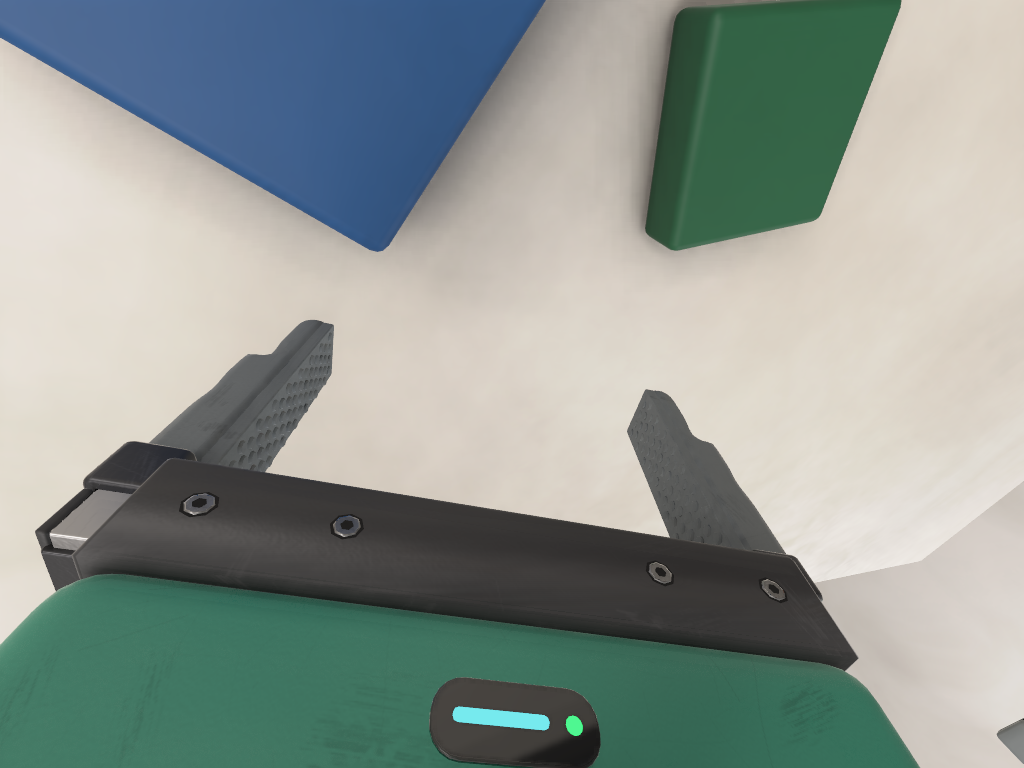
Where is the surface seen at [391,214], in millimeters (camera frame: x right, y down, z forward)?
(-43, -61, 163)

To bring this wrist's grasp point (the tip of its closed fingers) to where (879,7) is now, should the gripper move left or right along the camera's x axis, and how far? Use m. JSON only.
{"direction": "right", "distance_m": 0.165}

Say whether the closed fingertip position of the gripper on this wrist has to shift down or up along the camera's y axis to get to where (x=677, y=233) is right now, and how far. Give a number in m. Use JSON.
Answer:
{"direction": "up", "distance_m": 0.076}

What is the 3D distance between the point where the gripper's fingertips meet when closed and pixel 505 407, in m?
0.141

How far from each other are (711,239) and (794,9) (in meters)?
0.094

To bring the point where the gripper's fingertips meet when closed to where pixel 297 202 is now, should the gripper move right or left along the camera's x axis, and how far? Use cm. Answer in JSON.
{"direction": "left", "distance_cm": 6.4}

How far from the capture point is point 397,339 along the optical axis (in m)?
0.246

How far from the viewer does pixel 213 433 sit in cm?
9.5

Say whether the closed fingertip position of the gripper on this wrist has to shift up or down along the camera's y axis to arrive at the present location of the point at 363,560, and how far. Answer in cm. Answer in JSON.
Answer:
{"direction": "down", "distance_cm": 2.6}

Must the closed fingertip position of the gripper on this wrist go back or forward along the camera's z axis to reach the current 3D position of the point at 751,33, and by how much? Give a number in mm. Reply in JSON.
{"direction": "forward", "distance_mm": 19}

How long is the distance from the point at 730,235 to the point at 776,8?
0.094m

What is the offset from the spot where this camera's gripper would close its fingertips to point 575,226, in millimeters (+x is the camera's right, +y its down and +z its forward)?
(41, -83, 77)

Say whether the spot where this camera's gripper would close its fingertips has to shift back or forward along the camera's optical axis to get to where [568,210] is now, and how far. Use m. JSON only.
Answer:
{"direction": "forward", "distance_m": 0.070}

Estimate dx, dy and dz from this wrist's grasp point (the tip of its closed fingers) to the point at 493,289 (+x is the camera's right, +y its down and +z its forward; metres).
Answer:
(-0.003, -0.050, 0.083)

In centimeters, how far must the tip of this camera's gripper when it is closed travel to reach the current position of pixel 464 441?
15.3

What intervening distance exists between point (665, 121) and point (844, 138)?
0.316ft

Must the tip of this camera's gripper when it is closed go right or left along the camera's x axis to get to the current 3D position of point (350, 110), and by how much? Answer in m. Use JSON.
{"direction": "left", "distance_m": 0.042}

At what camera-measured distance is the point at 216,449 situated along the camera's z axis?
93 mm

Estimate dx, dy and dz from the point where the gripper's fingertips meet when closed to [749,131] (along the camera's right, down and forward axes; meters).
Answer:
(0.117, -0.115, 0.045)

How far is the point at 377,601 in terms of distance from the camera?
0.061 metres
